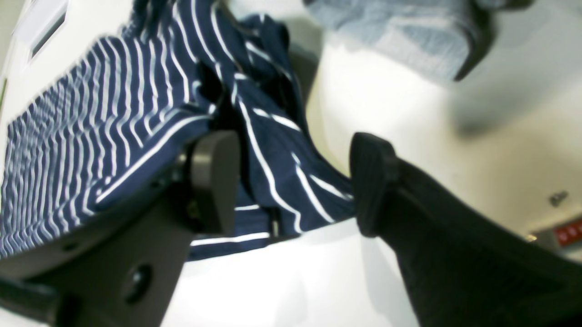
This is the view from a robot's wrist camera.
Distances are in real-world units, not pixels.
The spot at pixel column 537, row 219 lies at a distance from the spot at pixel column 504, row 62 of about nine centimetres.
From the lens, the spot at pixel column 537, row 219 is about thirteen centimetres away.
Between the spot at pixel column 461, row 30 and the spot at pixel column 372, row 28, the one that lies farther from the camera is the spot at pixel column 372, row 28.
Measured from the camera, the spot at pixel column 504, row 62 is fifteen centimetres away.
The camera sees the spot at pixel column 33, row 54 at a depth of fifty-one centimetres.
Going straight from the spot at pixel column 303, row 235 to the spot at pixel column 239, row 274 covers seven centimetres.
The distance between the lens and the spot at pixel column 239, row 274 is twenty-one centimetres.
